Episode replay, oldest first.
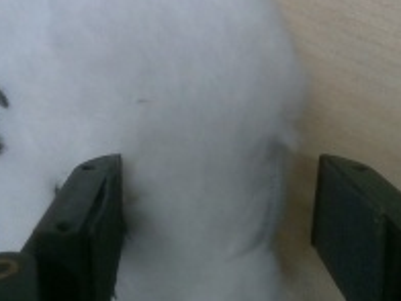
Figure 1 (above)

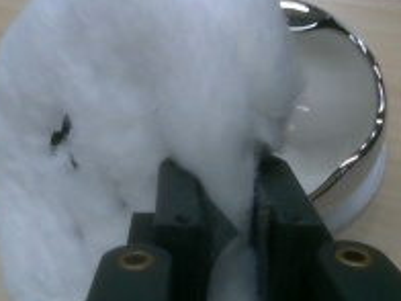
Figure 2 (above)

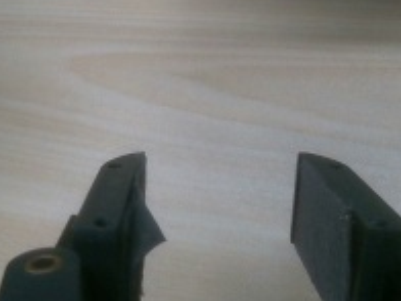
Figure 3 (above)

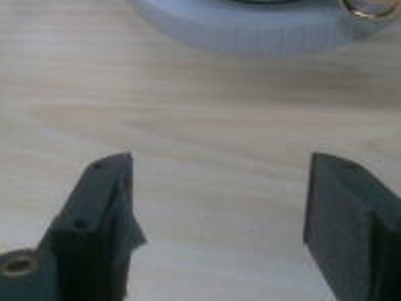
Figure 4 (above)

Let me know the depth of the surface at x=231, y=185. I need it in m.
0.167

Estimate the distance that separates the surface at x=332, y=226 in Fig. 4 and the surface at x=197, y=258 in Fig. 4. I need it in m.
0.070

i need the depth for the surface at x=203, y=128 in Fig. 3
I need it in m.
0.161

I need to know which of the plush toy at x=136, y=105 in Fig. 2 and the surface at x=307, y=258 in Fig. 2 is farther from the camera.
plush toy at x=136, y=105 in Fig. 2

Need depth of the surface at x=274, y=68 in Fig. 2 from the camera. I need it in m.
0.096

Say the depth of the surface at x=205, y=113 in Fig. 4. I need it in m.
0.191

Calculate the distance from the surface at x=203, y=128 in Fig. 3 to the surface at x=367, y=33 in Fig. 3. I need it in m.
0.067

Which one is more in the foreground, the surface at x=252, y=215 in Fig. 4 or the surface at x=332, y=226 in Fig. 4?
surface at x=332, y=226 in Fig. 4

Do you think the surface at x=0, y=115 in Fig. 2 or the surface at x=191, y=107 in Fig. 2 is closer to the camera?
surface at x=191, y=107 in Fig. 2

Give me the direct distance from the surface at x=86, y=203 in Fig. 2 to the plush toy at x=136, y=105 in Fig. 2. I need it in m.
0.049

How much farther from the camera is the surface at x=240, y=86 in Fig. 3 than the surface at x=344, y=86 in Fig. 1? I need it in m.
0.050

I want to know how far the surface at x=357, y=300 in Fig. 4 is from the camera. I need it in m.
0.079

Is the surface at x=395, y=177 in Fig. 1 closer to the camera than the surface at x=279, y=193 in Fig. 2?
No.

